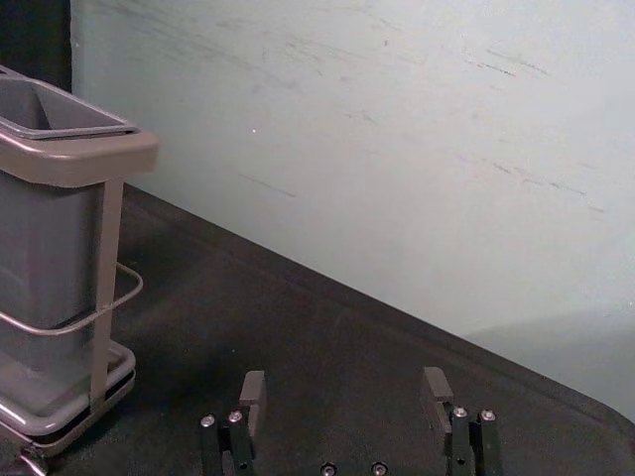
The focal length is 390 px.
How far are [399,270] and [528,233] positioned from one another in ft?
0.739

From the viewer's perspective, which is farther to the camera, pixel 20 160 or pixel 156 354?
pixel 156 354

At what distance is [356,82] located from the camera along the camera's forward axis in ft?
2.093

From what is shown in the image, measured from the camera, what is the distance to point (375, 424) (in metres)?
0.283

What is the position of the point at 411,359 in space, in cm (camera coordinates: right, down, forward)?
(8.5, 10.9, 35.3)

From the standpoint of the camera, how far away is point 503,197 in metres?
0.631

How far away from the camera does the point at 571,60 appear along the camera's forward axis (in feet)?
1.773

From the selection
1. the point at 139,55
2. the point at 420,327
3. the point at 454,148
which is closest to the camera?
the point at 420,327

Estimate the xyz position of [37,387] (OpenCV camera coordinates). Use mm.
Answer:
(-151, 80, 209)

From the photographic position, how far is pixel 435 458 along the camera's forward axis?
0.904ft

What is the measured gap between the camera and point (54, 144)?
0.439 ft

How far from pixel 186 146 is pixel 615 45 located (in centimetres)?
71.4

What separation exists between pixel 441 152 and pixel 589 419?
1.375 feet

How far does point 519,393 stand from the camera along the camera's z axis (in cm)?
35.9

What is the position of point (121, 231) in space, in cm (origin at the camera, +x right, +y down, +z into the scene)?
(-19.7, -0.8, 39.3)

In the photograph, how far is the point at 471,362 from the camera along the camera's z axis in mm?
376

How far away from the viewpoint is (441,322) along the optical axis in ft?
2.444

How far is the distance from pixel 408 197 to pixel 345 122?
0.169 m

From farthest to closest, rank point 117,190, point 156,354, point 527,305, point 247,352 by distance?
point 527,305 → point 247,352 → point 156,354 → point 117,190

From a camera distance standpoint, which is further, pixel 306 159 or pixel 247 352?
pixel 306 159

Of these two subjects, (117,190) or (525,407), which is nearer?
(117,190)

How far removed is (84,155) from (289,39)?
0.594 m

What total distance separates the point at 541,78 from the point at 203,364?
58.7cm
